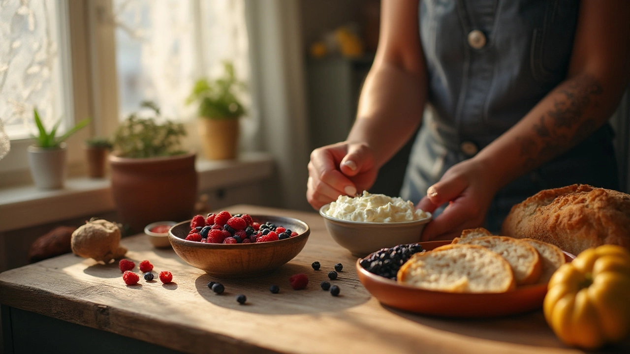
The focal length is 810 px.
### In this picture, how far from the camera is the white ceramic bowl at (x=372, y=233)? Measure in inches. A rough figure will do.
46 in

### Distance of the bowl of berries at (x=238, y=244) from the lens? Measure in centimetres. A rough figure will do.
108 cm

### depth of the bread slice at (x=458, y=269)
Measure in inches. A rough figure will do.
39 in

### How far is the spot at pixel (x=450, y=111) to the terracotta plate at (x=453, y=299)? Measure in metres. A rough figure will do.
0.64 m

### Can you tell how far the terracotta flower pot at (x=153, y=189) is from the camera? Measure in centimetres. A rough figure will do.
146 cm

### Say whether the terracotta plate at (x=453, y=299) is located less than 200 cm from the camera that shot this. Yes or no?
Yes

